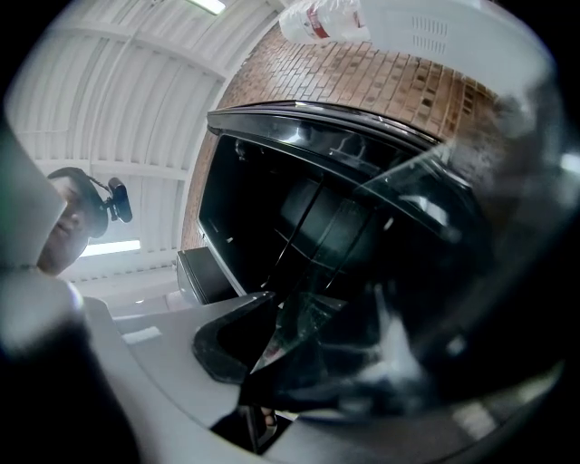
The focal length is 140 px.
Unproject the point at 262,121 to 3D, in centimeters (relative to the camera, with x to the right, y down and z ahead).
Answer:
(-4.4, -16.6, 17.8)

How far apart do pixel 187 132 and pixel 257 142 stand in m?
2.185

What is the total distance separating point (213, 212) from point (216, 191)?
8.5cm

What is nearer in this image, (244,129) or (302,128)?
(302,128)

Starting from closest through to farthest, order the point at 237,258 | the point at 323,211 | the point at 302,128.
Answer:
the point at 302,128 < the point at 237,258 < the point at 323,211

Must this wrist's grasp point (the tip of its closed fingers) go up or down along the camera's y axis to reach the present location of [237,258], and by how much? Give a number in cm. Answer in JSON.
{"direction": "down", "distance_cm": 3.8}

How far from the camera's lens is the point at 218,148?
0.369 meters

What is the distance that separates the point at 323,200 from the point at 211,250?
0.435m

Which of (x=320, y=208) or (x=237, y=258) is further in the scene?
(x=320, y=208)

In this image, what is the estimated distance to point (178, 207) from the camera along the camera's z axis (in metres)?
1.973

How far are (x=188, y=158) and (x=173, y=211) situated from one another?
944mm

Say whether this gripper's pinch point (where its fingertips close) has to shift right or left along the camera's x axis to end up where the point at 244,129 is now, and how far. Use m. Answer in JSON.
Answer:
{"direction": "left", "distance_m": 0.081}

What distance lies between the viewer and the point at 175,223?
6.757 feet

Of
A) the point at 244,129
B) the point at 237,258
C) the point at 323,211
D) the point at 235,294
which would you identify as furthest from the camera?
the point at 235,294

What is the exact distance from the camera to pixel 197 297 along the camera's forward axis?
543 millimetres

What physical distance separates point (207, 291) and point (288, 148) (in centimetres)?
70.4

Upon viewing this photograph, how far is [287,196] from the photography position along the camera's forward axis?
606 mm

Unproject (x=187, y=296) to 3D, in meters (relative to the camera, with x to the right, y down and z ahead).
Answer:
(-0.620, 0.409, 0.656)

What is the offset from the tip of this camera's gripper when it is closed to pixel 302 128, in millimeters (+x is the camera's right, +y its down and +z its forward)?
(22, -179, 42)

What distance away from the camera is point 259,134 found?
20.0 centimetres

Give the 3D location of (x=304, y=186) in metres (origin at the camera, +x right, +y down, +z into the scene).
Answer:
(0.060, -0.177, 0.552)

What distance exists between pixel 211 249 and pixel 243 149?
322 mm

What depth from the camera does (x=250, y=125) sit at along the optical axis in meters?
0.201

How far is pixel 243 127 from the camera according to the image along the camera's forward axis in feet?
0.714

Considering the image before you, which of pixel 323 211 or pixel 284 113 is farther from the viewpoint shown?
pixel 323 211

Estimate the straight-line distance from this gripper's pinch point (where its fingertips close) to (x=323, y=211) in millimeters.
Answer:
448

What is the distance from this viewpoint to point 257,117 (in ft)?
0.584
